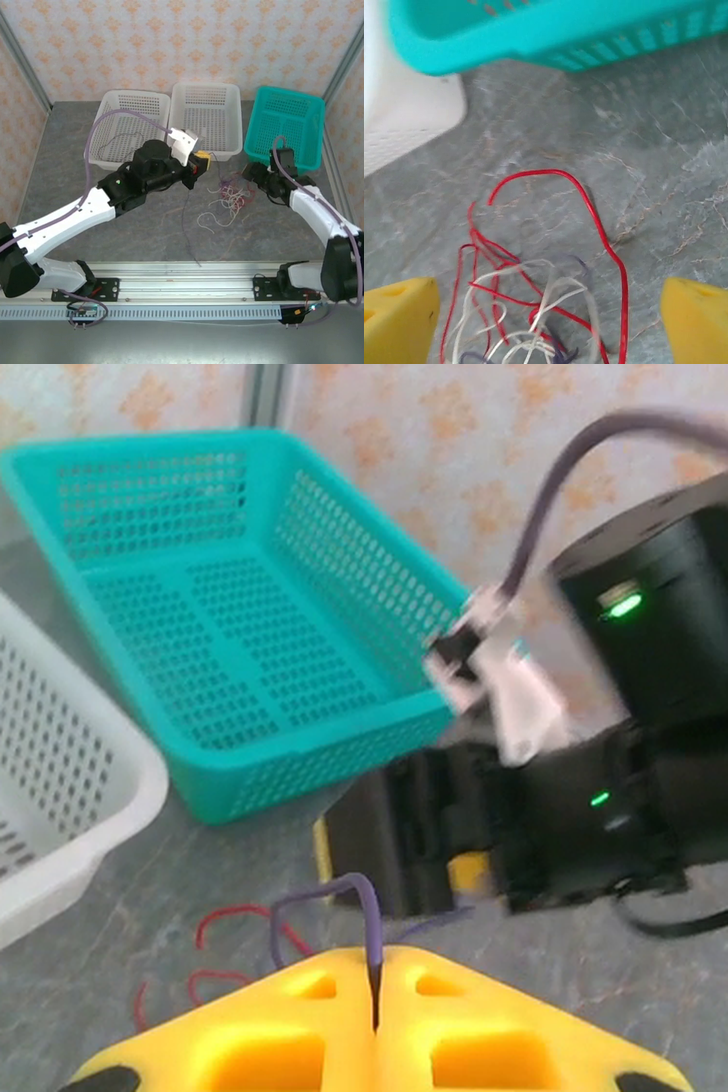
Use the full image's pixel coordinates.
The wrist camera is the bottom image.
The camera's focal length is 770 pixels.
Estimate the depth separation of point (68, 921) relative to point (70, 871). Measure in millimeters.
Around 95 mm deeper.
Estimate the depth separation of point (625, 1011) relative to point (657, 1067). Measure in millimeters.
Around 398 mm deeper.
Estimate the depth separation of point (80, 745) relative to point (346, 994). Measure in millimeters.
Around 326 mm deeper.
Estimate the distance that separates point (625, 1011) and point (70, 871). Measure in millimeters.
Roughly 333 mm.
